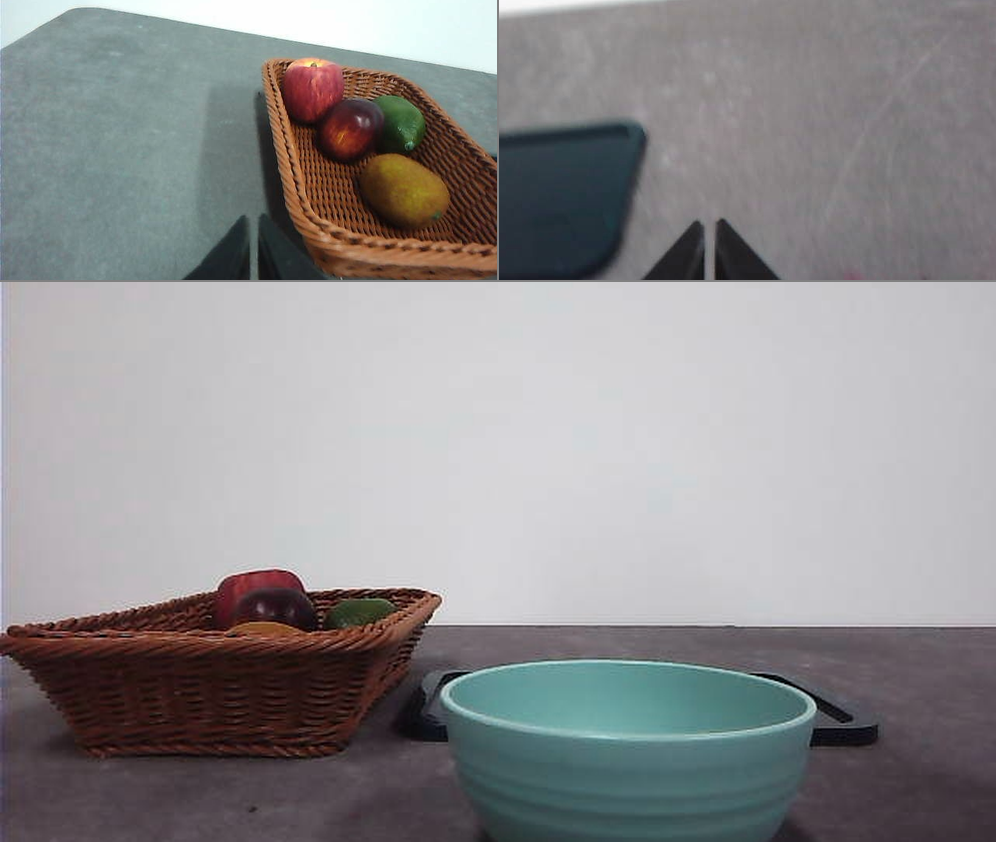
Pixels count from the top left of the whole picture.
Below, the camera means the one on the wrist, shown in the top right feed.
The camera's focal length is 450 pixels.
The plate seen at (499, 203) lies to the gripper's left.
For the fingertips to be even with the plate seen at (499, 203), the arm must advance 19cm.
